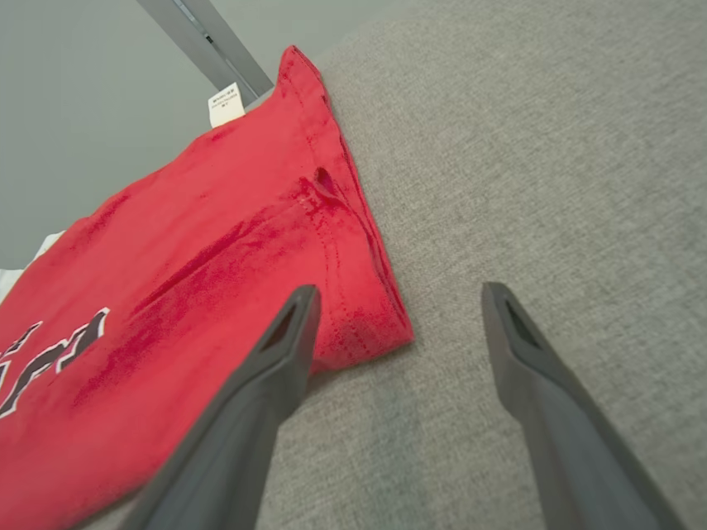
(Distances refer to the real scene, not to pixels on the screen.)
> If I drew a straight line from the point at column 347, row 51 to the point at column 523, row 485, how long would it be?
approximately 0.277 metres
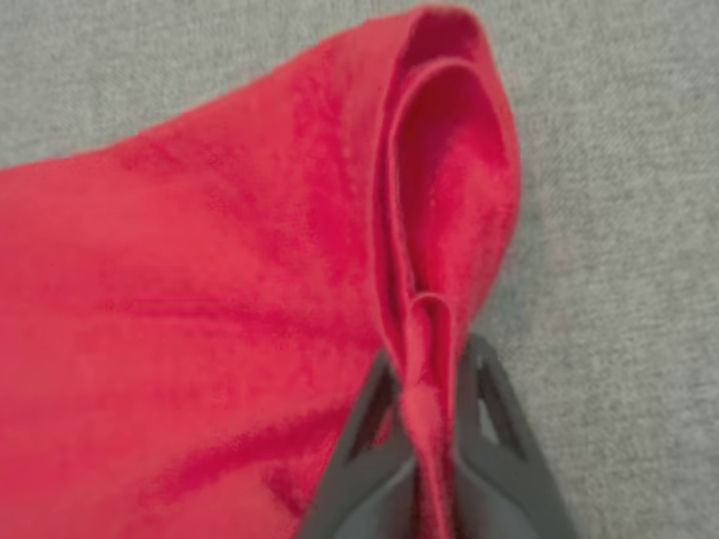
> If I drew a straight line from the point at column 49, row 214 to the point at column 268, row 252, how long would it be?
approximately 0.047 metres
